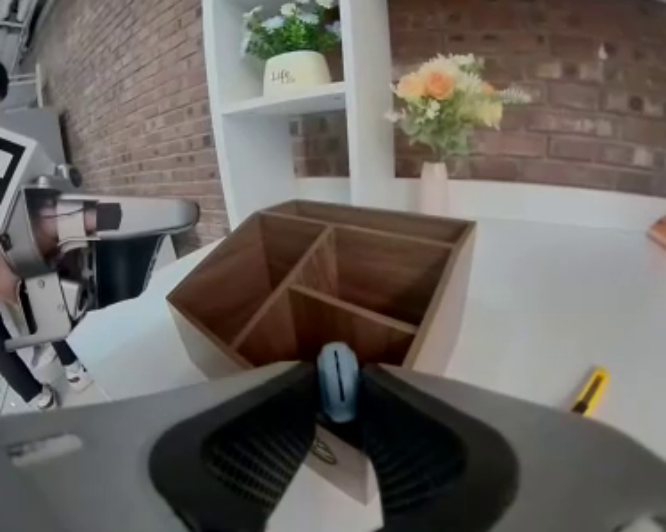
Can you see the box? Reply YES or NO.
YES.
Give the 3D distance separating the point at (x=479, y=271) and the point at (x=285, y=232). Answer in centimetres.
About 26.6 centimetres.
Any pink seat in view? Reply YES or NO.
NO.
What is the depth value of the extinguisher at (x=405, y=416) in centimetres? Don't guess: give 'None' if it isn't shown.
None
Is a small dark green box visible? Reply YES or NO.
NO.
